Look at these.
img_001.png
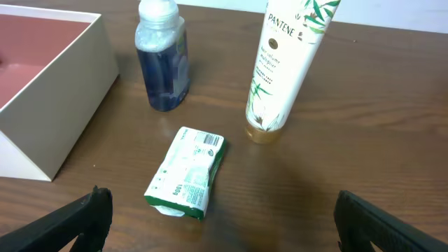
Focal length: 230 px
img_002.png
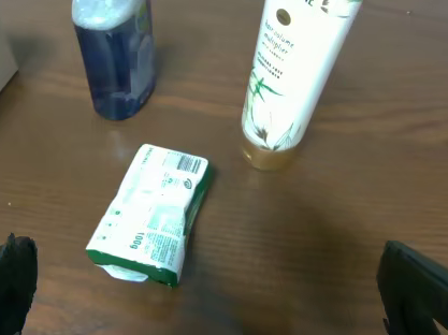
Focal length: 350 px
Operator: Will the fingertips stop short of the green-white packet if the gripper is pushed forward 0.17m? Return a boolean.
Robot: False
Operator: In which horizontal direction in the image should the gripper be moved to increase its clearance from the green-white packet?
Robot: right
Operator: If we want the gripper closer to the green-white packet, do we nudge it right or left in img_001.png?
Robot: left
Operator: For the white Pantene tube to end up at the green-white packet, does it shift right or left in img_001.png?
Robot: left
